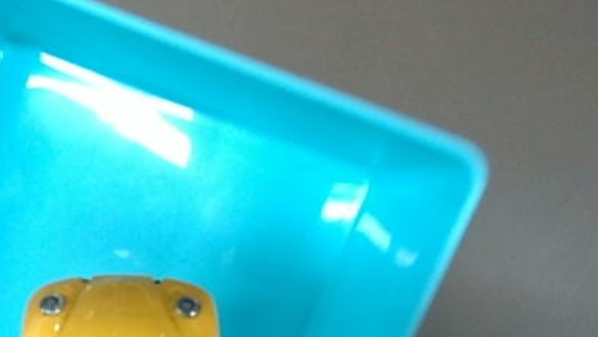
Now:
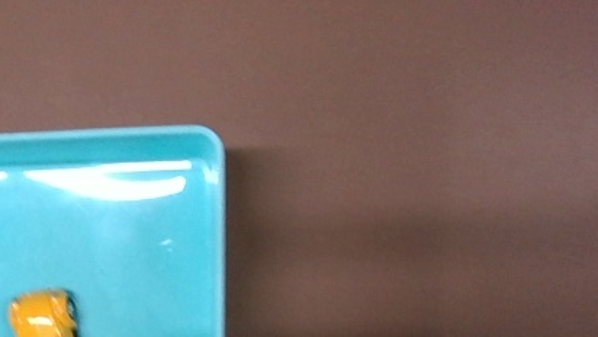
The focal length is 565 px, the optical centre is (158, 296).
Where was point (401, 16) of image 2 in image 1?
out of view
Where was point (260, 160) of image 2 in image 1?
hidden
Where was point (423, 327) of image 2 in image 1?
out of view
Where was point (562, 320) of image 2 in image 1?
out of view
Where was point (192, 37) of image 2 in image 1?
[417, 20]
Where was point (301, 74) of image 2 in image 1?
[520, 124]
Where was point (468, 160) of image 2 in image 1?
out of view
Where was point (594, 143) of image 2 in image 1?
out of view
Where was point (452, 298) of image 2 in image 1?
out of view
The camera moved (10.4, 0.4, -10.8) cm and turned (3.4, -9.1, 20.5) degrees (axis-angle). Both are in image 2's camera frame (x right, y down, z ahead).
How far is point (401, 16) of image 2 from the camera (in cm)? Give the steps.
Match in image 1: out of view, so can't triangulate
Depth ≈ 37.8 cm
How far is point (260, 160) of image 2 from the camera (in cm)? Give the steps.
Match in image 1: hidden, so can't triangulate
Depth ≈ 40.6 cm
